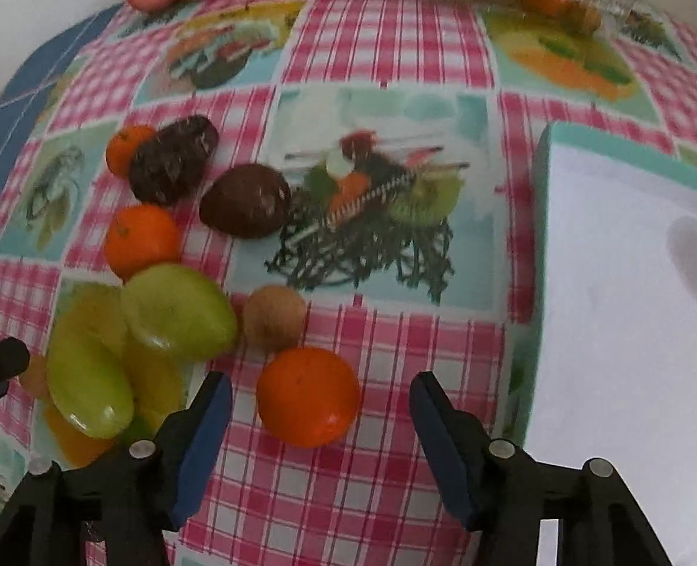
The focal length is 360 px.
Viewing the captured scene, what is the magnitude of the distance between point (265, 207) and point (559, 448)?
15.4cm

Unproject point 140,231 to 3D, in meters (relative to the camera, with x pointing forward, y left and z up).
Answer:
(0.139, 0.091, 0.023)

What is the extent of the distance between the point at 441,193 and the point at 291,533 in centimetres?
16.0

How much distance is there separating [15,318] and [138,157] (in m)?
0.158

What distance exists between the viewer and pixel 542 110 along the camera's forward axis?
0.522 feet

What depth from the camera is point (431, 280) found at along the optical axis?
0.480ft

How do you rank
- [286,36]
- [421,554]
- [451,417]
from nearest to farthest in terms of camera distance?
1. [451,417]
2. [421,554]
3. [286,36]

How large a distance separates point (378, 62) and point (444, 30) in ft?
0.192

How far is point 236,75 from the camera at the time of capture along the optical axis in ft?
0.651

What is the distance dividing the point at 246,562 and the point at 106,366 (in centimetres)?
10.6

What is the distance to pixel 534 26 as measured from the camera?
0.610ft

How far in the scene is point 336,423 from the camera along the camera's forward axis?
11.2cm

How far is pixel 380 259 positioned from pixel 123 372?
0.412ft

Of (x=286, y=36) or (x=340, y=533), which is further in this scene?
(x=286, y=36)

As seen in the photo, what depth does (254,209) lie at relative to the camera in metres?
0.141

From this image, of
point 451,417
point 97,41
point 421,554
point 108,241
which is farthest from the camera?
point 97,41

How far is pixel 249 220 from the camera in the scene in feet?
0.470

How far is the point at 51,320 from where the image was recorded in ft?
0.546

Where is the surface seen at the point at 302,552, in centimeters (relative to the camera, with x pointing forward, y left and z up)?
(11.7, 1.6, -11.0)

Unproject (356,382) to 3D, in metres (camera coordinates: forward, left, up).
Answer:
(0.119, -0.003, -0.034)

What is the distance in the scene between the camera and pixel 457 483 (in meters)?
0.072

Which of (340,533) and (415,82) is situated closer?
(340,533)
